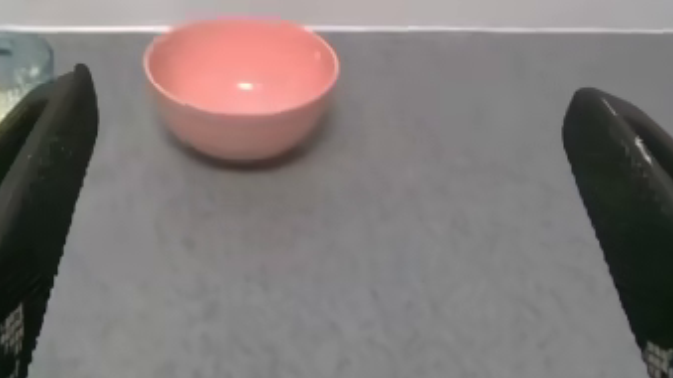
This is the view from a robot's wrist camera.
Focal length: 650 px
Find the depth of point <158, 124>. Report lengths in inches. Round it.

Roughly 21 inches.

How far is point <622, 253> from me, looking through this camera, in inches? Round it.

Roughly 4 inches.

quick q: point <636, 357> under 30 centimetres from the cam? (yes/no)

No.

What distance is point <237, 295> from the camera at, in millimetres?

Roughly 406 millimetres.

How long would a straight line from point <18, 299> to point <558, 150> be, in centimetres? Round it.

Roughly 53 centimetres.

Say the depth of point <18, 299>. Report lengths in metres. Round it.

Roughly 0.09 metres.

